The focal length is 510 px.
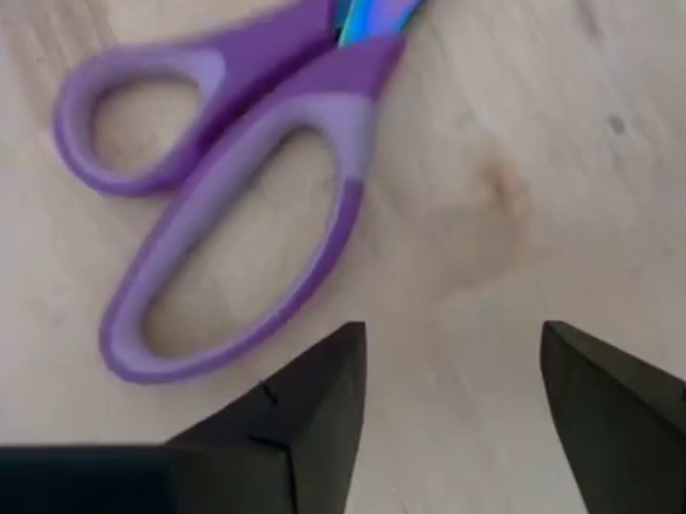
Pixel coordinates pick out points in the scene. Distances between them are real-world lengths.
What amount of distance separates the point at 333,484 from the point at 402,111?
0.083 meters

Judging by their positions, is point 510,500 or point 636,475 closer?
point 636,475

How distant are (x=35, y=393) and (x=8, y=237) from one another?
4.1cm

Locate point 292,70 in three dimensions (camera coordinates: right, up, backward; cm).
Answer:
(-1.1, 4.3, -11.8)

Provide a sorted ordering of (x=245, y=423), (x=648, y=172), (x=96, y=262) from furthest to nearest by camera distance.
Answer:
(x=96, y=262) > (x=648, y=172) > (x=245, y=423)

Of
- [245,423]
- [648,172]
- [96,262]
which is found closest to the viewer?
[245,423]

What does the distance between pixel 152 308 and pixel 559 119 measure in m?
0.110

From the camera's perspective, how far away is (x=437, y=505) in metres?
0.127

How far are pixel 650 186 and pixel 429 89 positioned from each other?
0.057 meters

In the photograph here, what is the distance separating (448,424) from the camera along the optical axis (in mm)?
125

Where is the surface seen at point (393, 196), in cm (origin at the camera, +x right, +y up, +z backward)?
(1.2, 1.5, -12.3)

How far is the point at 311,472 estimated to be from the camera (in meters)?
0.067

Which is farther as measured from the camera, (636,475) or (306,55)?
(306,55)

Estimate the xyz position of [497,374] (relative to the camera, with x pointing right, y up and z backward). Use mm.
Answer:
(38, -29, -122)

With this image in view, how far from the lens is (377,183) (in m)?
0.123

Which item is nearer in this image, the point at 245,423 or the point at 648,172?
the point at 245,423

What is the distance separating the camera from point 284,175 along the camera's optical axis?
12.7cm

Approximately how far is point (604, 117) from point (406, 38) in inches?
1.98

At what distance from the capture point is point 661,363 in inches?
4.56

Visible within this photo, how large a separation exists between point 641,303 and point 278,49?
0.104 meters

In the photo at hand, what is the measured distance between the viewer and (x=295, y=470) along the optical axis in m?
0.061

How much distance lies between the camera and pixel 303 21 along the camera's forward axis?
11.5cm

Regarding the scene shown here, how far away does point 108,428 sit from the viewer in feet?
0.457
